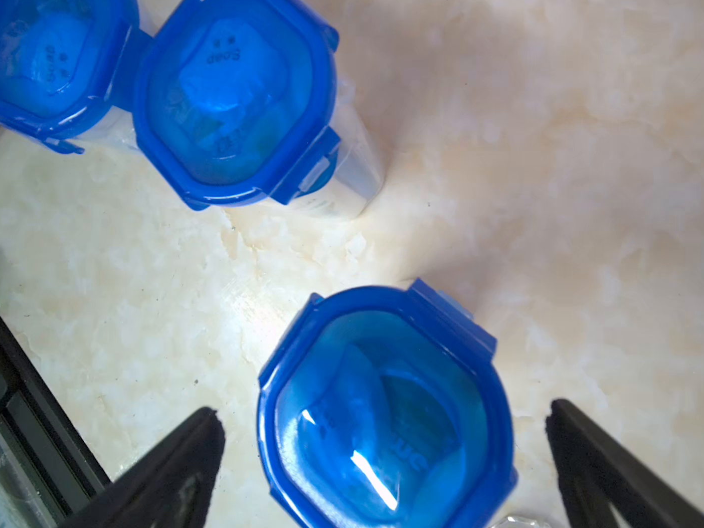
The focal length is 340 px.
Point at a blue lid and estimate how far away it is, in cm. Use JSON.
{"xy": [385, 474], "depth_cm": 11.1}
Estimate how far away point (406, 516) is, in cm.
10.9
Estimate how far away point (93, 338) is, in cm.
30.9
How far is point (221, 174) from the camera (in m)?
0.130
